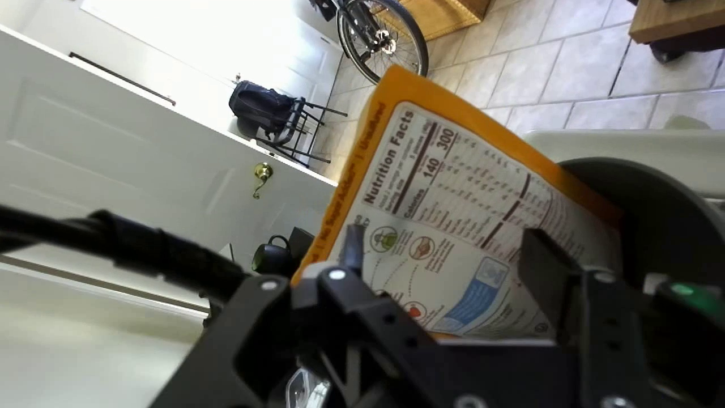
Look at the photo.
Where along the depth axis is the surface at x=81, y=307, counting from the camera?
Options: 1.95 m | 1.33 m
1.33 m
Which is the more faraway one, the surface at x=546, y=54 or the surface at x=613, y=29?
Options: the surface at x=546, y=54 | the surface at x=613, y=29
the surface at x=546, y=54
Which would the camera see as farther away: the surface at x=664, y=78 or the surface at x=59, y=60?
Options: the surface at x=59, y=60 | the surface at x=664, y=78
the surface at x=664, y=78
